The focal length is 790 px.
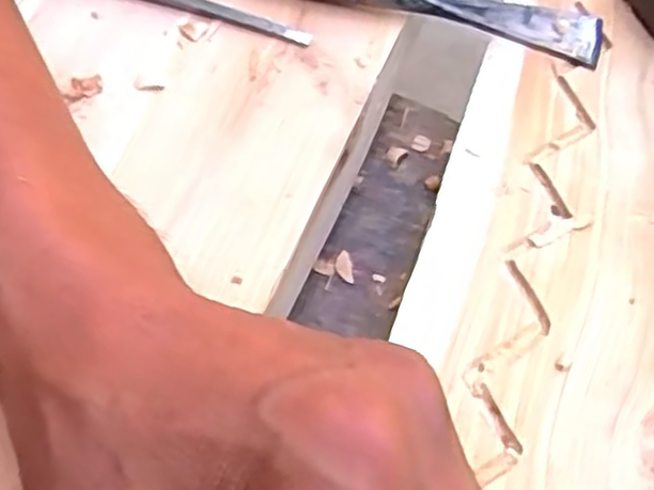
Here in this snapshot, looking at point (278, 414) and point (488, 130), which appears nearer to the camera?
point (278, 414)

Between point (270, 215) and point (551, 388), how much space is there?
0.112 metres

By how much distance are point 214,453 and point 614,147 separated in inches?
7.83

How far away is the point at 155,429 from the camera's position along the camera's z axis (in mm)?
161

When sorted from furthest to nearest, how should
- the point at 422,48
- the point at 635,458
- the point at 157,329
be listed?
the point at 422,48 > the point at 635,458 > the point at 157,329

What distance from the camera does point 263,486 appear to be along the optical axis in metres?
0.148

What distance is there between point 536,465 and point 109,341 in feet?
0.409

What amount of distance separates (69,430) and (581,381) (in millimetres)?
147

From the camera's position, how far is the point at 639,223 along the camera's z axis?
266 millimetres

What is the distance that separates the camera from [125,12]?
32.3 centimetres

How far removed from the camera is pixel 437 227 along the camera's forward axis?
0.877 feet

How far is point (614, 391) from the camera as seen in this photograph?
0.233m

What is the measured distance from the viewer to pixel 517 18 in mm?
312

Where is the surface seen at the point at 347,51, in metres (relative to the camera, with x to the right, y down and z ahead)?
(0.009, -0.077, 0.316)

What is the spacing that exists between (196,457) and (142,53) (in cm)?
19.9

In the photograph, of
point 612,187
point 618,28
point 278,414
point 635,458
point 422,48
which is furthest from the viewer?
point 422,48

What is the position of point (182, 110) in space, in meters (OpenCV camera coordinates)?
(-0.053, -0.050, 0.298)

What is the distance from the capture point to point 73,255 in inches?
7.66

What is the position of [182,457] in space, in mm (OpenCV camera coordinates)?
(-28, 42, 156)

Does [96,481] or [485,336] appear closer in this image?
[96,481]

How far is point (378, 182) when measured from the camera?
1.180ft

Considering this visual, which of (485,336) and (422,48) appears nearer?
(485,336)

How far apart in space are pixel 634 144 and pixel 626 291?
0.066 metres
